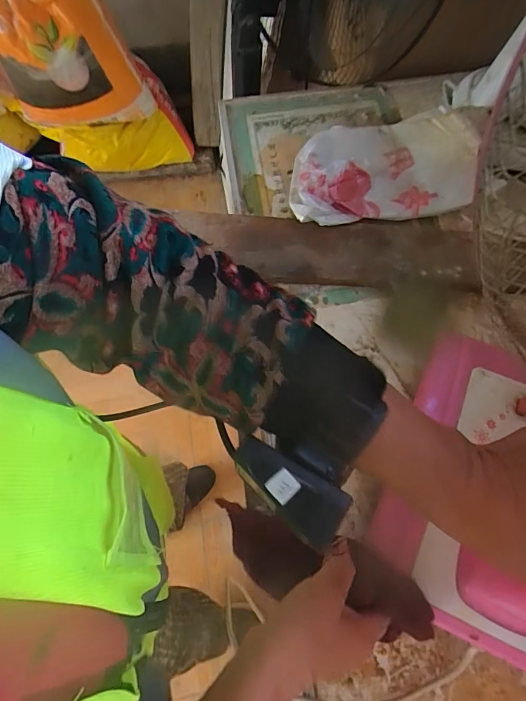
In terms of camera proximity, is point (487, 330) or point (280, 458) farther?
point (487, 330)

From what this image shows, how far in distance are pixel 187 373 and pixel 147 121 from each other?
137.1cm

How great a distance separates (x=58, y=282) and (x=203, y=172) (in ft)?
5.122

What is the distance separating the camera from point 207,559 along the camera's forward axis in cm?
112.0

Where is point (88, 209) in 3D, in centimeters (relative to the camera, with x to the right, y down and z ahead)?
(-8.1, -6.5, 18.5)

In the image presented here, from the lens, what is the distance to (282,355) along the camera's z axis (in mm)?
205

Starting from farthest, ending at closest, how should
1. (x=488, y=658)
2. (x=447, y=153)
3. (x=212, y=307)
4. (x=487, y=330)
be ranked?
1. (x=447, y=153)
2. (x=487, y=330)
3. (x=488, y=658)
4. (x=212, y=307)

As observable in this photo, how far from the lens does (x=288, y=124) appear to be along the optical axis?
0.625m

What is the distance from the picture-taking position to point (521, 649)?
0.342 m

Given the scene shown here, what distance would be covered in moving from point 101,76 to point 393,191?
3.406ft

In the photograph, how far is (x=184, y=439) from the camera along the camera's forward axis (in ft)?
4.459

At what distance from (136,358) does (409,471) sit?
157 millimetres

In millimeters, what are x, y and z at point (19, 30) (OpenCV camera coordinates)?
(-623, -817, 1014)

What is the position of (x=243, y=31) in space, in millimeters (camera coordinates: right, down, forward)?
(-30, -491, 611)

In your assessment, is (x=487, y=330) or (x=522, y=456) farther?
(x=487, y=330)

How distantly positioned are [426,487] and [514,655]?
0.872 ft

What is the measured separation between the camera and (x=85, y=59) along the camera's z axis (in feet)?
3.514

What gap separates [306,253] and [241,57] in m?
0.391

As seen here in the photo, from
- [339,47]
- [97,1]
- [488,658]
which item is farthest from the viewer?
[97,1]

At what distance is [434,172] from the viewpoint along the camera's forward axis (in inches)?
21.79

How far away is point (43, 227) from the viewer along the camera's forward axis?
16.3cm

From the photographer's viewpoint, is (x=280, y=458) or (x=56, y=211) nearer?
(x=56, y=211)

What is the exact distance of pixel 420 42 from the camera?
1.901 ft
